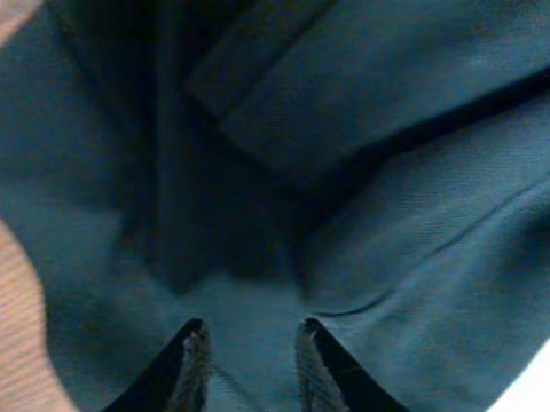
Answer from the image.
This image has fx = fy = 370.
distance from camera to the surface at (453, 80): 11 cm.
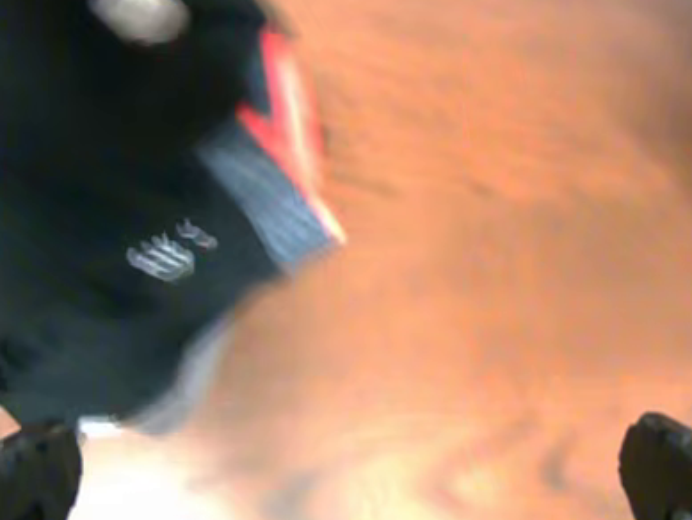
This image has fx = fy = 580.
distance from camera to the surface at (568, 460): 45 cm.
